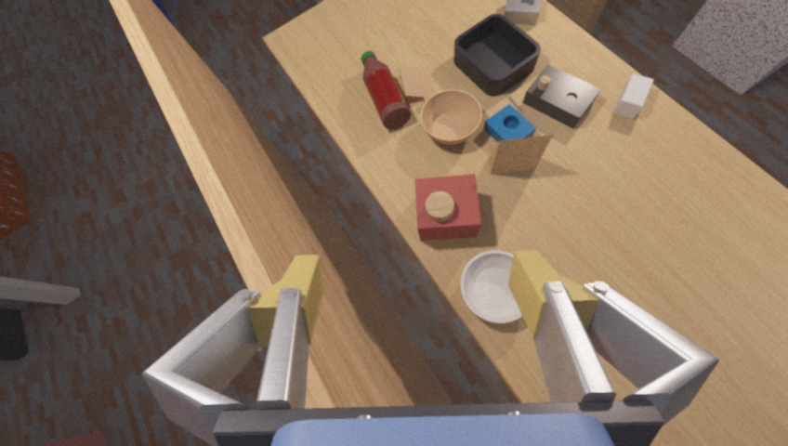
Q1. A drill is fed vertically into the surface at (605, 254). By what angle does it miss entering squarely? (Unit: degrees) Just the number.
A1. 0

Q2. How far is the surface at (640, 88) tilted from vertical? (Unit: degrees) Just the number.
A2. 90

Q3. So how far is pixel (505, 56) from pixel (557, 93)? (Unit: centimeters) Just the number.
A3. 13.8

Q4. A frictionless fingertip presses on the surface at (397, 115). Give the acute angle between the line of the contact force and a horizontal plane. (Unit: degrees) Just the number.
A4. 0

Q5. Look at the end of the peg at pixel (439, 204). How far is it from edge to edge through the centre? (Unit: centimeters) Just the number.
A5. 4.1

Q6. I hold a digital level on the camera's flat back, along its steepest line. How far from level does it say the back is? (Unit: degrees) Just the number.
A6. 21

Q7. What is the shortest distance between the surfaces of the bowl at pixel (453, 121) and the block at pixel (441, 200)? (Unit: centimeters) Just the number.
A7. 7.6

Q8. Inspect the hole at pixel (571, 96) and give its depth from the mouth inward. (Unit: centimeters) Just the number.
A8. 0.4

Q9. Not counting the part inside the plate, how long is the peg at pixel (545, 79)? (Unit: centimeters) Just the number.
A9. 1.7

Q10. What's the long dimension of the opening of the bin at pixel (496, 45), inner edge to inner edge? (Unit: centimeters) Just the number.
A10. 11.7

